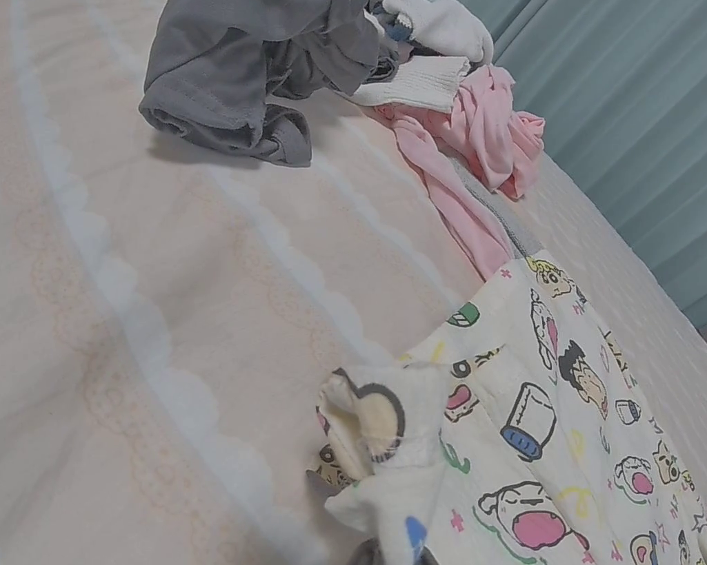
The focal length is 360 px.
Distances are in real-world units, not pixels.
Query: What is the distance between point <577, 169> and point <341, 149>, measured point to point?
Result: A string stretched from point <577, 169> to point <341, 149> would measure 1.280 m.
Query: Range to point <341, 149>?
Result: The distance between the camera and point <341, 149> comes out to 0.278 m.
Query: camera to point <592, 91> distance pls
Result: Point <592, 91> sits 1.062 m from the camera.
